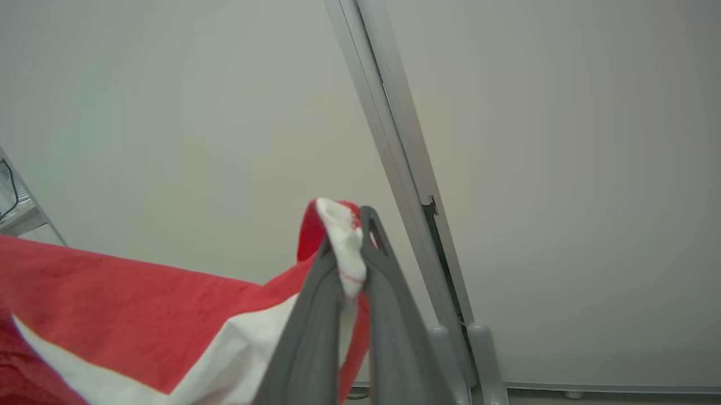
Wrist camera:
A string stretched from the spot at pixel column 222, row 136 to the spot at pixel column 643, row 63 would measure 0.606 meters.
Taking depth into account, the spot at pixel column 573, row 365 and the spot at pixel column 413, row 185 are 0.441 meters apart.
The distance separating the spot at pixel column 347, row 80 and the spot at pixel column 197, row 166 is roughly 0.337 meters.
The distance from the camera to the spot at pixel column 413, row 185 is 0.436 meters.
